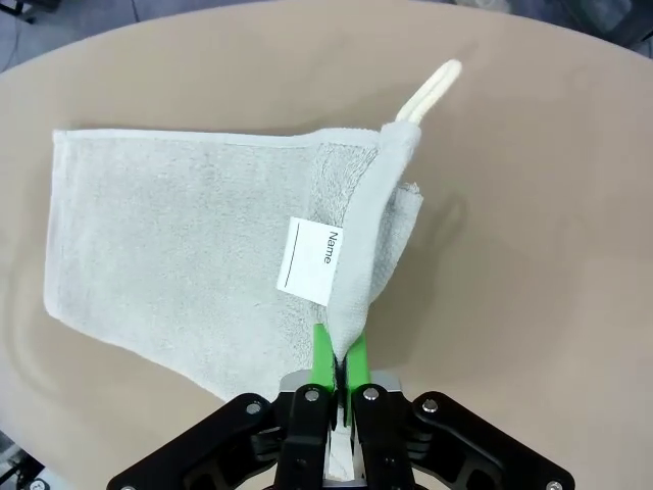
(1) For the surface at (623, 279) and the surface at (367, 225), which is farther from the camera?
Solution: The surface at (623, 279)
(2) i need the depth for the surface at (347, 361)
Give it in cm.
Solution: 12.1 cm
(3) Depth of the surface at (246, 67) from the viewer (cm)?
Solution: 22.5 cm
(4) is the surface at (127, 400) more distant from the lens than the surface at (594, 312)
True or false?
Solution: True
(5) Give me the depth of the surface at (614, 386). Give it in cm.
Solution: 20.9 cm
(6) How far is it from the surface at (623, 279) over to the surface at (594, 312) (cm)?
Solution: 3.2 cm
